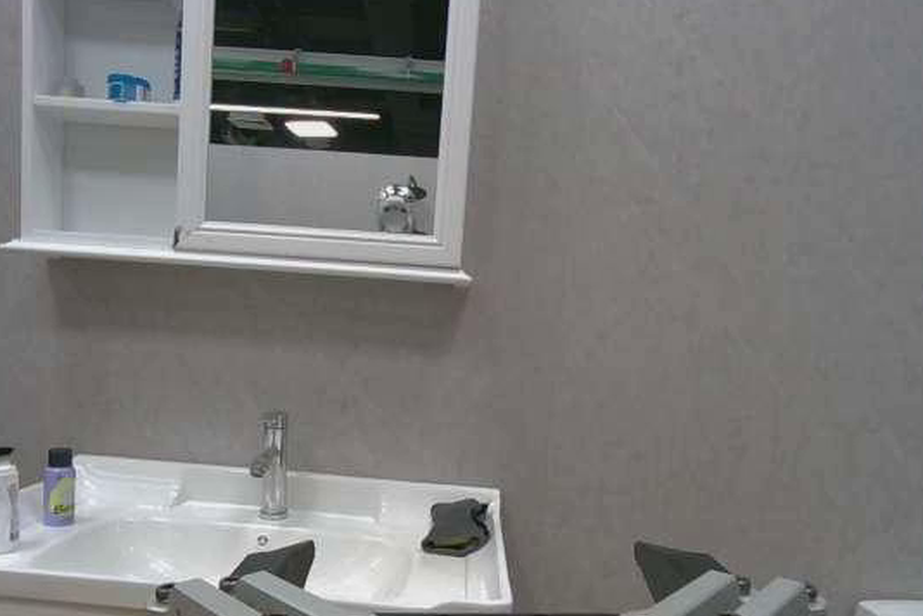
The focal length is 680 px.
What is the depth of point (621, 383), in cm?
120.8
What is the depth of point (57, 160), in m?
1.20
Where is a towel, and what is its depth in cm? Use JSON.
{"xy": [457, 525], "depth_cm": 110.0}
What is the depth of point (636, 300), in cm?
118.6
